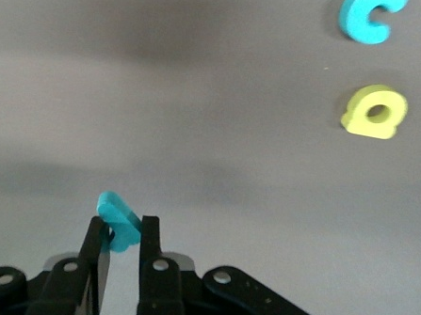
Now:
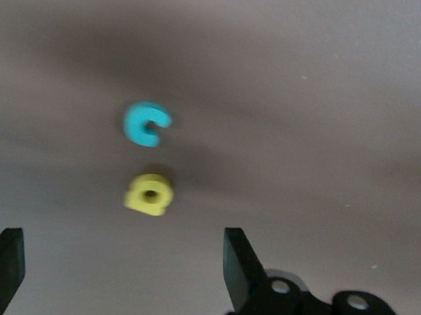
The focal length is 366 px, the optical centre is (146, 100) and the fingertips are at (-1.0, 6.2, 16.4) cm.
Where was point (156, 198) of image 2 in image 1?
[386, 114]
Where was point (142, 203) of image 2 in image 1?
[369, 124]
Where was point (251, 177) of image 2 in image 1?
out of view
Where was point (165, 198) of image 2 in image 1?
[396, 113]
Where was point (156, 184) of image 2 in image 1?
[385, 95]
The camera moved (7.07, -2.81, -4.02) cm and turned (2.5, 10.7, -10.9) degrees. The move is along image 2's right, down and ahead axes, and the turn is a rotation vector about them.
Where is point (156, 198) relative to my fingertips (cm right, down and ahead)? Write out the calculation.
Match in image 1: (386, 114)
Lens distortion: small
With the camera's turn undone = (386, 114) rotated by (-2.5, -10.7, 10.9) degrees = (292, 163)
Disparity in x = 292 - 156 = 136 px
Pixels from centre = 292 - 146 = 146 px
Depth = (focal length * move right - pixels from centre * move ahead) / disparity = (366 * 7.07 - 146 * (-4.02)) / 136 = (2587.62 - (-586.92)) / 136 = 3174.54 / 136 = 23.3 cm
Right of the camera = (x - centre x) * depth / focal length = (156 - 146) * 23.3 / 366 = 0.6 cm
Down from the camera = (y - centre y) * depth / focal length = (198 - 100) * 23.3 / 366 = 6.2 cm
From the fingertips = (right, down, depth) - fingertips = (0.6, 6.2, 23.3) - (-1.0, 6.2, 16.4) = (1.6, 0.0, 6.9) cm
Would closing now pinch that exact spot? no
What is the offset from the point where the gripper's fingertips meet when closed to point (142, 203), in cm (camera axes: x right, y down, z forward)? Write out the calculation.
Match in image 1: (369, 124)
Lens distortion: small
With the camera's turn undone = (369, 124) rotated by (-2.5, -10.7, 10.9) degrees = (276, 170)
Disparity in x = 276 - 142 = 134 px
Pixels from centre = 276 - 146 = 130 px
Depth = (focal length * move right - pixels from centre * move ahead) / disparity = (366 * 7.07 - 130 * (-4.02)) / 134 = (2587.62 - (-522.6)) / 134 = 3110.22 / 134 = 23.2 cm
Right of the camera = (x - centre x) * depth / focal length = (142 - 146) * 23.2 / 366 = -0.3 cm
Down from the camera = (y - centre y) * depth / focal length = (203 - 100) * 23.2 / 366 = 6.5 cm
From the fingertips = (right, down, depth) - fingertips = (-0.3, 6.5, 23.2) - (-1.0, 6.2, 16.4) = (0.7, 0.3, 6.8) cm
Would closing now pinch that exact spot? no
